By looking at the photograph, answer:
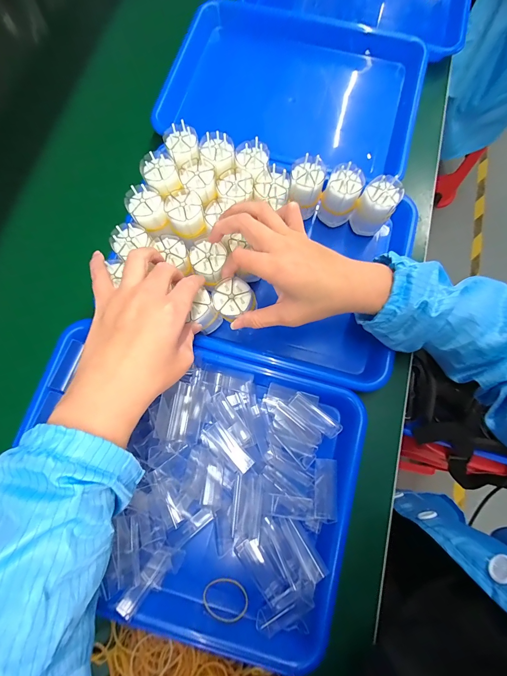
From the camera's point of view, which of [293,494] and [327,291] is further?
[293,494]

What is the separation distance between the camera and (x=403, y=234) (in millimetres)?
362

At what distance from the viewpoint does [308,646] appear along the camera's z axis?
0.853ft

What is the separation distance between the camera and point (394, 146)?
40.3cm

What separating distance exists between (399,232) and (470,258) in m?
1.090

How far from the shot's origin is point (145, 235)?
309 millimetres

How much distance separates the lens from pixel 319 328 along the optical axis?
357mm

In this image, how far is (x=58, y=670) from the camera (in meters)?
0.155

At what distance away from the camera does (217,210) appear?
316mm

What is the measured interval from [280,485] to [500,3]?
3.365 ft

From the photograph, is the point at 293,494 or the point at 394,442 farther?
the point at 394,442

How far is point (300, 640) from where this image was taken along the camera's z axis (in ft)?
0.869

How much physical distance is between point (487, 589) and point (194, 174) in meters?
0.443

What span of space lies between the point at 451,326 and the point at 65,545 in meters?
0.331

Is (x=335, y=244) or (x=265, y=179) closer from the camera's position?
(x=265, y=179)

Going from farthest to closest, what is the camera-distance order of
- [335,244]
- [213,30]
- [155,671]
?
[213,30] → [335,244] → [155,671]

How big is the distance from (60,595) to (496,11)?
3.724 feet

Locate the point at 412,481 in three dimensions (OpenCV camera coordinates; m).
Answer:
(0.551, 0.499, 1.049)

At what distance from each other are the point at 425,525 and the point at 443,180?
1271 mm

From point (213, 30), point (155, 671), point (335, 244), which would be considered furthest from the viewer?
point (213, 30)

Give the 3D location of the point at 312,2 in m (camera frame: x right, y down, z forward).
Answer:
(0.114, -0.656, 0.591)

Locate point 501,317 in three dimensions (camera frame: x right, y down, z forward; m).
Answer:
(0.232, -0.019, 0.283)

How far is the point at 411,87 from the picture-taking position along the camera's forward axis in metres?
0.410
